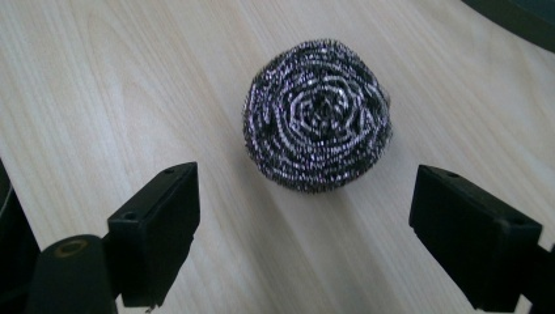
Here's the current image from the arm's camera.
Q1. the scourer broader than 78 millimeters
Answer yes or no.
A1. no

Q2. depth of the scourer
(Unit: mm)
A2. 103 millimeters

